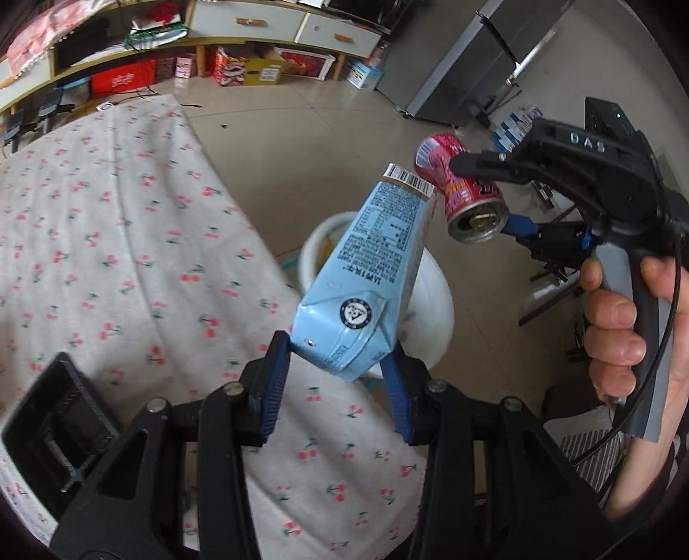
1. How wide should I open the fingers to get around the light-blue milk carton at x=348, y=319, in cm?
3.4 centimetres
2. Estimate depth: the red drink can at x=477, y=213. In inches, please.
5.5 inches
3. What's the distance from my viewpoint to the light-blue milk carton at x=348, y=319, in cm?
9.0 centimetres
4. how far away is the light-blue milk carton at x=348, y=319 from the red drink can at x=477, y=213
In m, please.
0.108 metres
